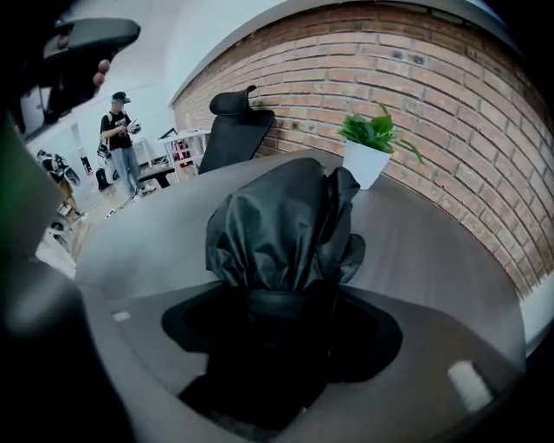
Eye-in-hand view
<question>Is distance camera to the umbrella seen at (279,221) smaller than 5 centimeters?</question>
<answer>Nope</answer>
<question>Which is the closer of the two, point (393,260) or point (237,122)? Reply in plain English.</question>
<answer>Of point (393,260) and point (237,122), the lower depth value goes to point (393,260).</answer>
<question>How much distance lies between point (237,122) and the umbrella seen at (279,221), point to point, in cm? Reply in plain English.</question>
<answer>As the crow flies, point (237,122) to the umbrella seen at (279,221) is 81.9 centimeters.</answer>
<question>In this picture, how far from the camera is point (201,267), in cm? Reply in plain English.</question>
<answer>The distance between the camera and point (201,267) comes out to 12.0 centimeters.</answer>
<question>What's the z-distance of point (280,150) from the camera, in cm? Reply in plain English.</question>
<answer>In this image, the depth of point (280,150) is roughly 69.0 centimeters.</answer>
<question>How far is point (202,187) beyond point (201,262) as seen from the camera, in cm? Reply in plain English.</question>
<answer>In this image, point (202,187) is behind point (201,262) by roughly 11.5 centimeters.</answer>
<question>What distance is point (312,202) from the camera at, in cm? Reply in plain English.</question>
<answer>From the look of it, point (312,202) is 8.6 centimeters from the camera.</answer>
